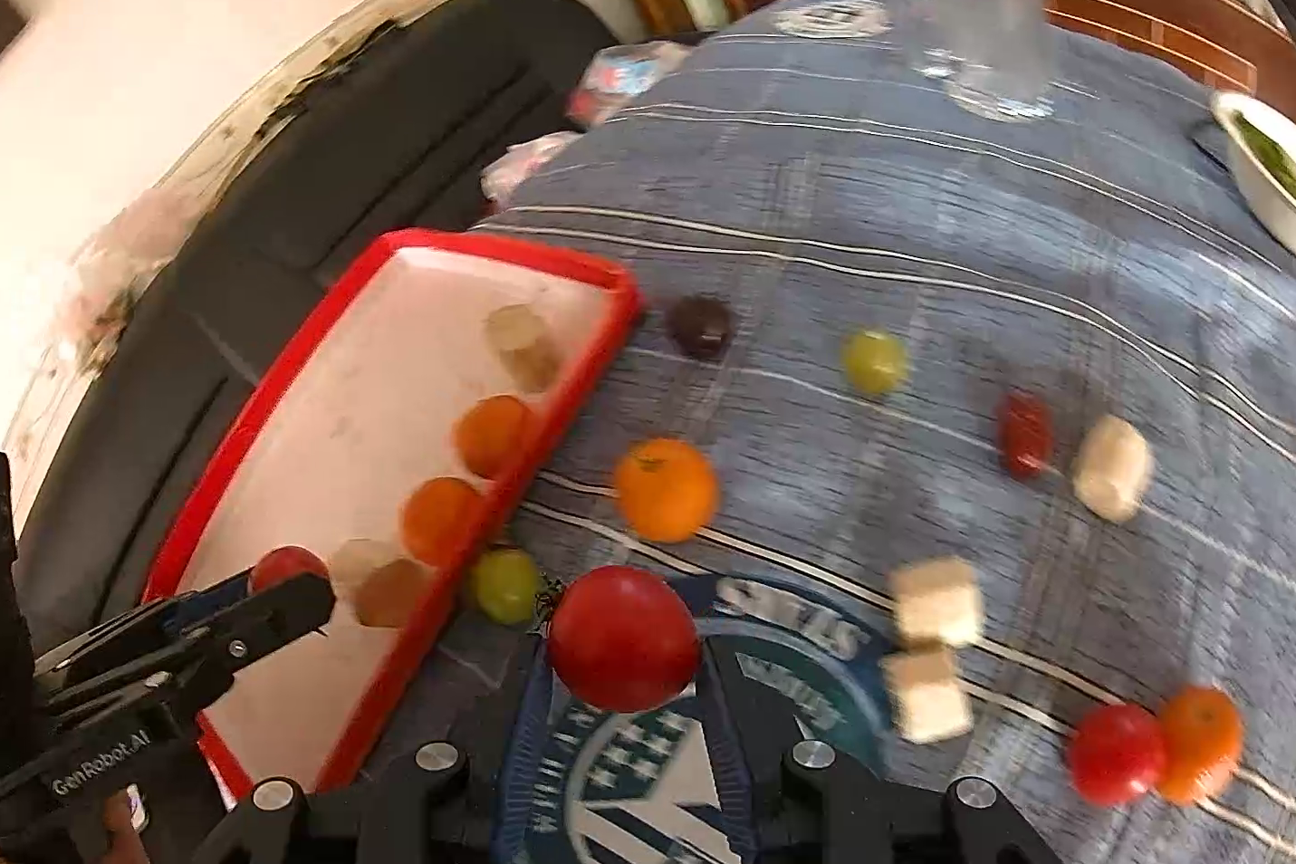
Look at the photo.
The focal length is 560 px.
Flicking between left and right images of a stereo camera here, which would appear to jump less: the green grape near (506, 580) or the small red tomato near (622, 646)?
the green grape
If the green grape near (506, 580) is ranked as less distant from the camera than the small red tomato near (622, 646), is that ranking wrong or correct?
wrong
